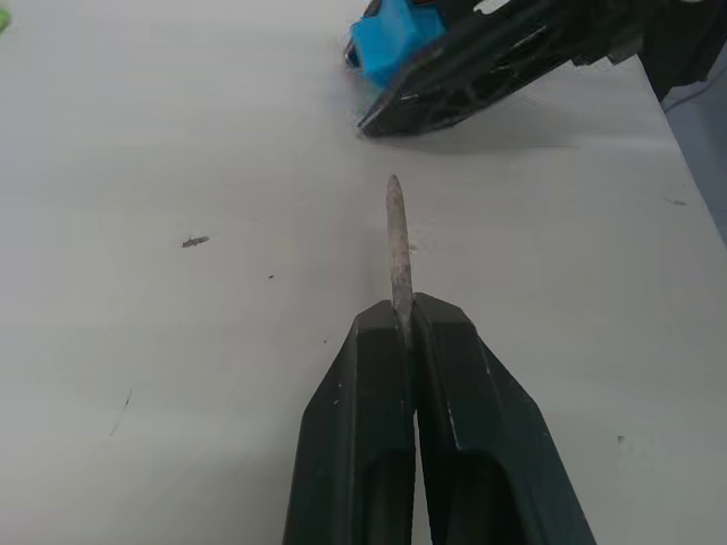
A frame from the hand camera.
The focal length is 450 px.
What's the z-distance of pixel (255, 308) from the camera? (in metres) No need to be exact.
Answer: 0.11m
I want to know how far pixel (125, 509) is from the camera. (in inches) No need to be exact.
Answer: 3in
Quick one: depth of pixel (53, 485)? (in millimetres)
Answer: 89mm
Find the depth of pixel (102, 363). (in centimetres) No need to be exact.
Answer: 10cm
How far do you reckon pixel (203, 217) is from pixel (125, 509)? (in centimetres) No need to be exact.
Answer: 8cm
